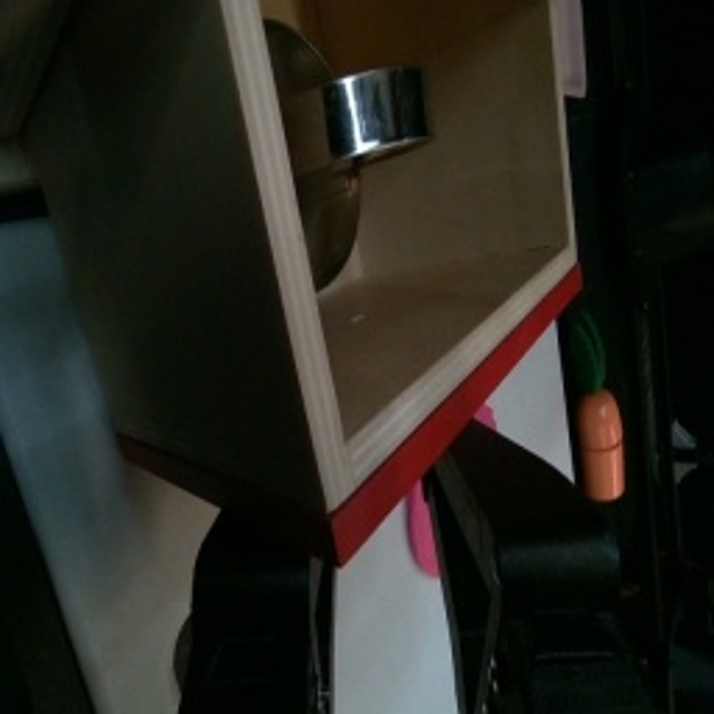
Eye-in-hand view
the spot at pixel x=43, y=302 observed depth (mm) ... 112
the spot at pixel x=118, y=673 depth (from camera) (mm) ... 127
the spot at pixel x=506, y=57 → the spot at pixel x=68, y=316 length (mm) ... 134
